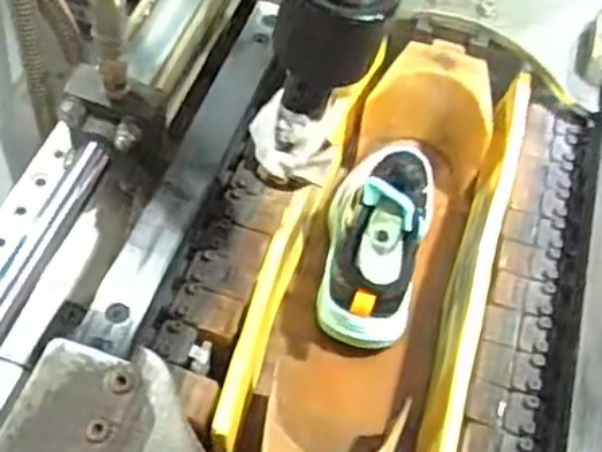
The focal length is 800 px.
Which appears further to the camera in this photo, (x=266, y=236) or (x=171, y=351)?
(x=266, y=236)

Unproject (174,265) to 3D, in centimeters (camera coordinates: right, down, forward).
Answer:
(-8.4, 2.6, 52.5)

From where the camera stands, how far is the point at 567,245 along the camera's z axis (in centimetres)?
60.0

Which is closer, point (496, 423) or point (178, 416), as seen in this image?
point (178, 416)

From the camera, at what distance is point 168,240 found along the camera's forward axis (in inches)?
20.82

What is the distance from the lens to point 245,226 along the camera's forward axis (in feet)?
1.933

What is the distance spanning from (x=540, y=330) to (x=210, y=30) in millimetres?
341

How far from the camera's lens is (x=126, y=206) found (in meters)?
0.586

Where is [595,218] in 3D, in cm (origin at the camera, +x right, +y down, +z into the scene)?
(20.6, -0.5, 57.0)

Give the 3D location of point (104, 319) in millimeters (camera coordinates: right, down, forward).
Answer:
(-122, 58, 488)

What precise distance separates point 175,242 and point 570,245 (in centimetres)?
28.9

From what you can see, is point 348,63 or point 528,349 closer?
point 348,63

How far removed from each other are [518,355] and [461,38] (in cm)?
31.1

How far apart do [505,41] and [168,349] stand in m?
0.405

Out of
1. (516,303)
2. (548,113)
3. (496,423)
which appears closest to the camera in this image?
(496,423)

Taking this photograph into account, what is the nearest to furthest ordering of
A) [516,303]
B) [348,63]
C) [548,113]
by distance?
[348,63]
[516,303]
[548,113]

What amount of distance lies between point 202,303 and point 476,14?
1.206ft

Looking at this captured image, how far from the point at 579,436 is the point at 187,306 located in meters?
0.258

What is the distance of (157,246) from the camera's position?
52.4 centimetres

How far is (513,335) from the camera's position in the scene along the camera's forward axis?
1.819 ft

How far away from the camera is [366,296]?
0.559m

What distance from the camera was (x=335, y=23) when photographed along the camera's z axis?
41.7 centimetres

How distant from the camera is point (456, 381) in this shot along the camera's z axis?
536 mm
